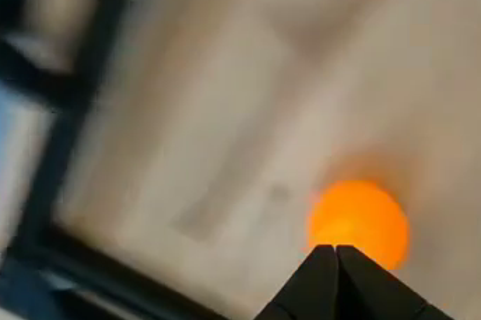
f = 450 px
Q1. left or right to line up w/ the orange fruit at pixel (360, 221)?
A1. Should be right.

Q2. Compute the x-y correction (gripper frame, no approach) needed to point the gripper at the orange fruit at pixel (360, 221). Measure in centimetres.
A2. Go 1.9 cm right and 3.6 cm down.

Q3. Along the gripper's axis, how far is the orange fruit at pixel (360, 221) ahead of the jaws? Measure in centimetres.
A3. Around 11.0 cm forward.

